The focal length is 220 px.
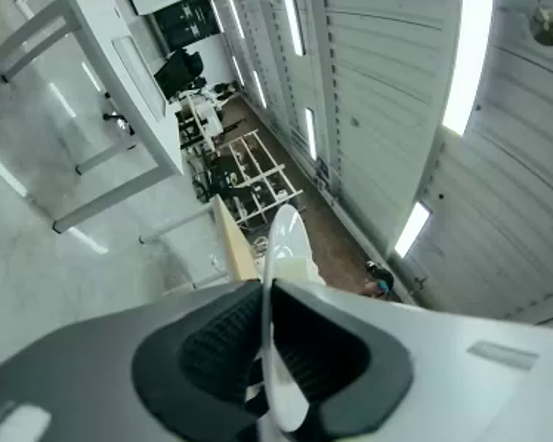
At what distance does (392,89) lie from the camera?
186.5cm

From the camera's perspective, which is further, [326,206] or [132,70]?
[326,206]

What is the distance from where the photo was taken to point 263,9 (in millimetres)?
2790

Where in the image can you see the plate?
(283, 235)

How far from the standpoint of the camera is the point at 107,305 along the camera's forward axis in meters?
1.006

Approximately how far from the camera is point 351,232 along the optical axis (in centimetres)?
417.2

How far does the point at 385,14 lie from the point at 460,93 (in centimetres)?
109.8

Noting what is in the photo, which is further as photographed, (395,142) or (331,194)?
(331,194)

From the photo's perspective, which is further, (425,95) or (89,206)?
(425,95)

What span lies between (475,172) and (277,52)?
3.757 metres

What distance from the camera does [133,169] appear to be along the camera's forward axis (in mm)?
1762

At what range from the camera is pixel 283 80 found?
3755 millimetres

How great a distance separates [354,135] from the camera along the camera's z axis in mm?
3031

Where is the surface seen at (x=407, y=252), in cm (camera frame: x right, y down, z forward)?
(161.2, 43.1, 261.9)

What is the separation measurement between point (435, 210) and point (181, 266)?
271.8cm

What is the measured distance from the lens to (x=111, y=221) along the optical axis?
129.6 cm

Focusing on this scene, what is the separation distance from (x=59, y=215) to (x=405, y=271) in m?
4.228

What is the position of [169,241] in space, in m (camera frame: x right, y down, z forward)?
(-1.022, 0.225, 2.052)
